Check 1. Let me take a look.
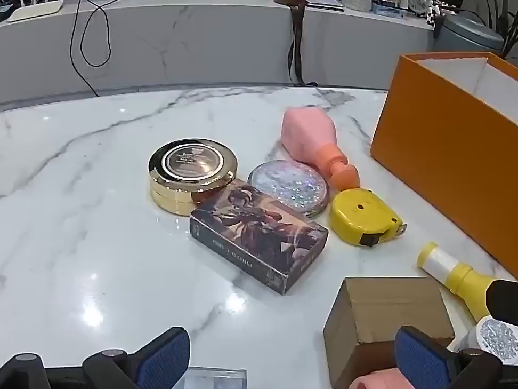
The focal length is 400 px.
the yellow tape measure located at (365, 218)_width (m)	0.054
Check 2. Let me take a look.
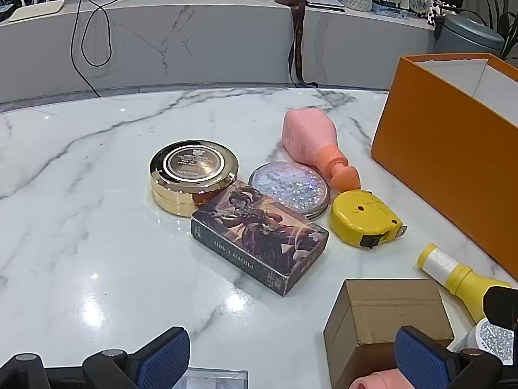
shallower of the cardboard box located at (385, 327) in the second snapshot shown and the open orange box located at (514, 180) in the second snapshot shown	cardboard box
